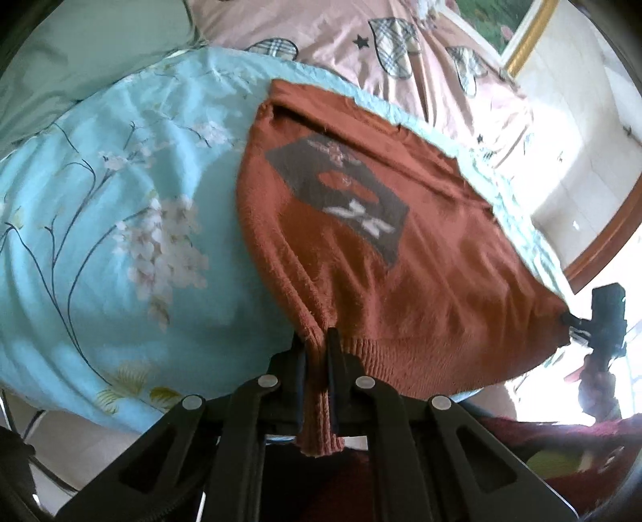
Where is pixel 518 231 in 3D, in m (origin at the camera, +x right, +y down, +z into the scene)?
(0.568, -0.110, 0.519)

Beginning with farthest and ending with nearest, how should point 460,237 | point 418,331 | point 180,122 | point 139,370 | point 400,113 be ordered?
point 400,113 → point 460,237 → point 180,122 → point 418,331 → point 139,370

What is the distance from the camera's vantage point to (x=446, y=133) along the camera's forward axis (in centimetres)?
67.8

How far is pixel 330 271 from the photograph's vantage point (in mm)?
146

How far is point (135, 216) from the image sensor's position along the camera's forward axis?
0.400 ft

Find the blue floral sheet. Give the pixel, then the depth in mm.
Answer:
(120, 224), 114 mm

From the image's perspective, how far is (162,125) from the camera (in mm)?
186

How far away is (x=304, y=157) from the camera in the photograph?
23.4 centimetres

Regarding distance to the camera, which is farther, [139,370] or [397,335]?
[397,335]

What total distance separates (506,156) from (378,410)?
116.9cm

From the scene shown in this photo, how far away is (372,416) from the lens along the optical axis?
62 mm

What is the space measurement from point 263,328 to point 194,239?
6.5cm

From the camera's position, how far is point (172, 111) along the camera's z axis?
0.705ft

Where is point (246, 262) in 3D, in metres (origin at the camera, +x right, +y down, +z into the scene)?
(-0.040, -0.005, 0.140)

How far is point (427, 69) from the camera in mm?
505

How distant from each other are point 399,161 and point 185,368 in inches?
15.50

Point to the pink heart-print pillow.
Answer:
(360, 48)

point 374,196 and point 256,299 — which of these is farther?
point 374,196

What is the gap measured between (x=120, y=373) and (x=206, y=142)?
0.686 ft

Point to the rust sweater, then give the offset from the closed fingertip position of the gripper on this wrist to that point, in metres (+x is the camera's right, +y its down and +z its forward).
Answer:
(401, 256), offset (0.067, -0.045, 0.056)
